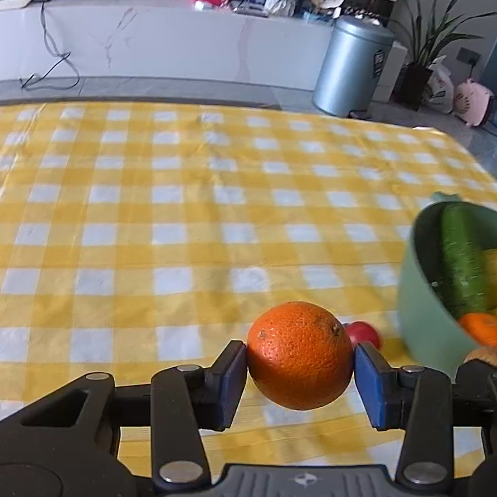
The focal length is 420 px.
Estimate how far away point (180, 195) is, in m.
0.394
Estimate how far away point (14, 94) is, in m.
1.226
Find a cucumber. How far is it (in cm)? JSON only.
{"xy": [464, 286], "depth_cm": 31.0}
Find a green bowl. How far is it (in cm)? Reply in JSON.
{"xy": [434, 336], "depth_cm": 26.7}
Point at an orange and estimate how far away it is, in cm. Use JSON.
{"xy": [297, 346], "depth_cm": 13.7}
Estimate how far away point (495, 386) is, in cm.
9.0
